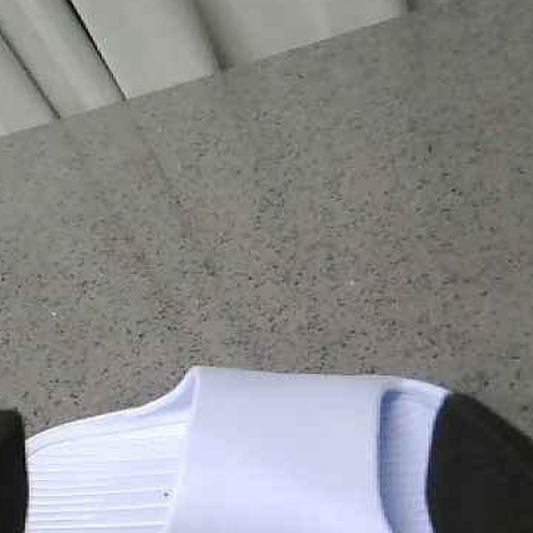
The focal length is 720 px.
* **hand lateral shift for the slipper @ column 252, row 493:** 0.9 cm right
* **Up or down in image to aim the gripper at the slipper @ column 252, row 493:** down
